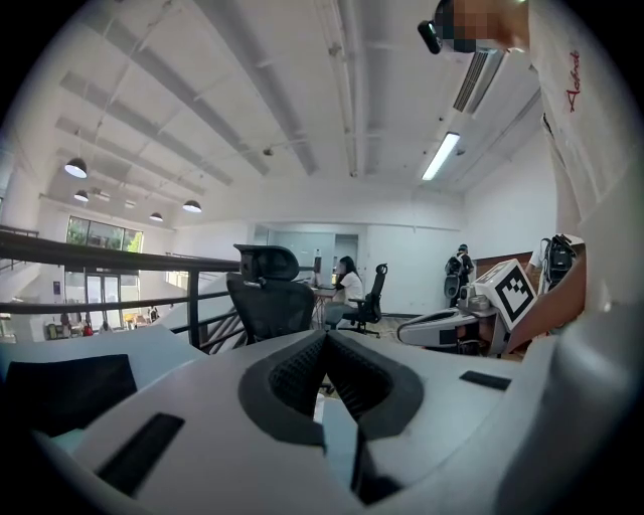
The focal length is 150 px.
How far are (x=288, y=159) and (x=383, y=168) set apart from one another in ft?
7.973

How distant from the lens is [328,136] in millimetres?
2616

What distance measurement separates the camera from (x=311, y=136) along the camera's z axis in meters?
2.674

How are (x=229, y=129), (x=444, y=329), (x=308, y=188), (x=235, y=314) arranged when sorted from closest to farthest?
(x=444, y=329) < (x=235, y=314) < (x=229, y=129) < (x=308, y=188)

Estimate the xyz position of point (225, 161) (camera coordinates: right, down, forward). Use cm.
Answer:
(-276.2, -263.0, 342.5)

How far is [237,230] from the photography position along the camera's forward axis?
4328 mm

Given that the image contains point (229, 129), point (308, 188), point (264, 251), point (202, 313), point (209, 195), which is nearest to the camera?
point (264, 251)

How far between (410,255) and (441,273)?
0.890m

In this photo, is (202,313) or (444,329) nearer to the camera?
(444,329)

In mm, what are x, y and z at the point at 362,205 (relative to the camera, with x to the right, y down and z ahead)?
(962, -1221, 3606)

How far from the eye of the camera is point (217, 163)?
3479 mm

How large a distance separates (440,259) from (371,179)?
261.4 centimetres

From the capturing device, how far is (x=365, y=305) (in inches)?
76.53

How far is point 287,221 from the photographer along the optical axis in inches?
160.89

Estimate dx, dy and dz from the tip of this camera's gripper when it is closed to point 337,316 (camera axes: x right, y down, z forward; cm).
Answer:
(8.4, 37.0, 87.9)

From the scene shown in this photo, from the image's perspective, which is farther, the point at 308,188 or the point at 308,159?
the point at 308,188

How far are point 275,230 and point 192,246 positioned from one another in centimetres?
339.5

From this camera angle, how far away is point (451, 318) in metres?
0.157

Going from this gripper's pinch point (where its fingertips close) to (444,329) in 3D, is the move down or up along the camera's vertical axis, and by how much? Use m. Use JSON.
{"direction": "down", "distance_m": 0.038}

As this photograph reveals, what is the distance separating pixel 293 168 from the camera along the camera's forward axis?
386.6cm

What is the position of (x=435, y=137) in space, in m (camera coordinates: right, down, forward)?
(2.012, -2.132, 1.955)

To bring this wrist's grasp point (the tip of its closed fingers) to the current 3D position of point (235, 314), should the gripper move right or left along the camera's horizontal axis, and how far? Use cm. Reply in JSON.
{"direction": "left", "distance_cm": 73.3}

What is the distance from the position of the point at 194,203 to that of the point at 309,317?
175.49 inches

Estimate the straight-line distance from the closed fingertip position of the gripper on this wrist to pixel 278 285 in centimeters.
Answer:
55.8

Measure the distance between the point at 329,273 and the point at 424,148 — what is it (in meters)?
4.038

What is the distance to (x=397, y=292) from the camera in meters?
3.253

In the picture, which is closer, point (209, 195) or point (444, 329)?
point (444, 329)
